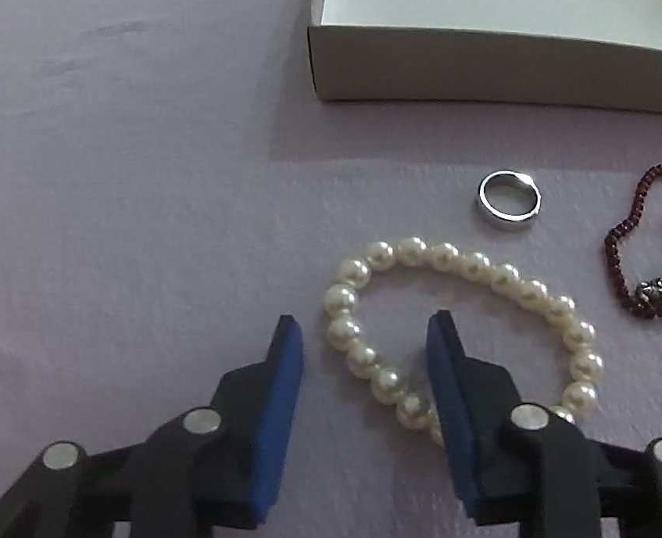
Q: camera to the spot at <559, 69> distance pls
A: ~15.4 centimeters
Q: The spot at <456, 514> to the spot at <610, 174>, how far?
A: ~12.8 centimeters
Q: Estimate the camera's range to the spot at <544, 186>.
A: ~15.2 centimeters
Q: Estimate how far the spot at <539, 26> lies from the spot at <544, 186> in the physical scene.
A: ~11.0 centimeters
